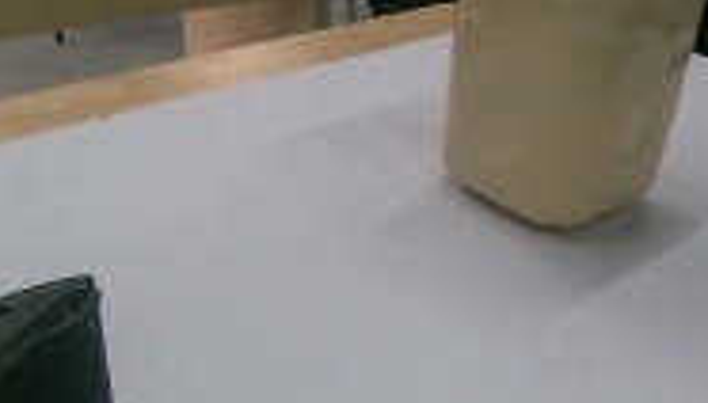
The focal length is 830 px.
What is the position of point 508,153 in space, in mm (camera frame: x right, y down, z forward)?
(67, -20, 355)

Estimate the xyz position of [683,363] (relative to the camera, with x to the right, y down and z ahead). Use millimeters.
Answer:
(119, 58, 285)

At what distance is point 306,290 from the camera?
1.036ft

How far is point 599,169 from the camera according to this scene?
34.1cm

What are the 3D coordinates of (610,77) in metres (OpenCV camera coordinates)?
(0.100, -0.048, 0.320)

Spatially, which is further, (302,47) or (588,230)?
(302,47)

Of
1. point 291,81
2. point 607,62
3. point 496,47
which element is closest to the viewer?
point 607,62

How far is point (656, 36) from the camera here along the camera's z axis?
324mm

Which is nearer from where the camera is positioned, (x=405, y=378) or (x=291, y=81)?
(x=405, y=378)

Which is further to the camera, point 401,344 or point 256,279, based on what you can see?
point 256,279

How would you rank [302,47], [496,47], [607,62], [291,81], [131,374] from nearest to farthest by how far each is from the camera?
[131,374] → [607,62] → [496,47] → [291,81] → [302,47]

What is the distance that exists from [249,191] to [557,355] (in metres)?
0.164

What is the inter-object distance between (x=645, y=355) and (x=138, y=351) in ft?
0.581

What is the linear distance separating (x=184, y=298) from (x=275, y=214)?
71mm

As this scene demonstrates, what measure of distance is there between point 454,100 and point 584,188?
70mm

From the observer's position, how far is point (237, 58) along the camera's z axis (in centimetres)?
59.1

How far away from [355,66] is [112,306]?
27.5 cm

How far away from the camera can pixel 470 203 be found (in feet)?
1.254

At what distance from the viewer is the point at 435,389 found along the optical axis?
26.8 centimetres

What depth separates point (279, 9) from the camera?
79.27 inches

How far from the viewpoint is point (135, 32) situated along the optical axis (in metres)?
2.643

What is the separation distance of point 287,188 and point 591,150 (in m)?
0.138

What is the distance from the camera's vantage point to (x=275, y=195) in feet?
1.251
